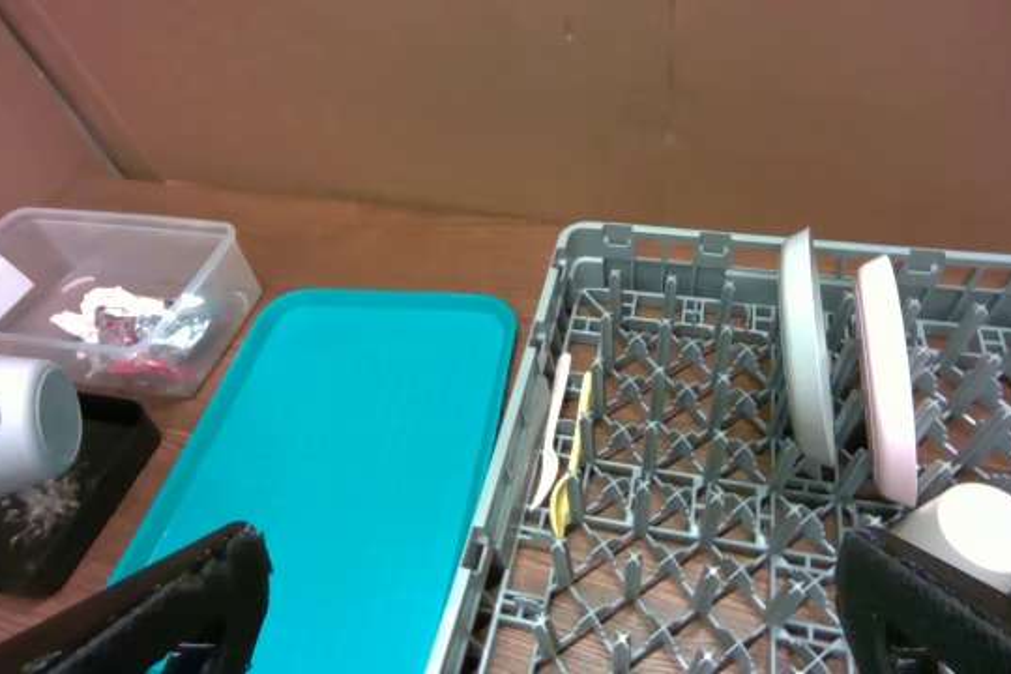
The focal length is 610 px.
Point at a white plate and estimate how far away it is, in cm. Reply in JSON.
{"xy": [804, 324], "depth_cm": 39.2}
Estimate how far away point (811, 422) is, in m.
0.402
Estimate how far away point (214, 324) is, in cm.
65.5
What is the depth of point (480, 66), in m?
0.638
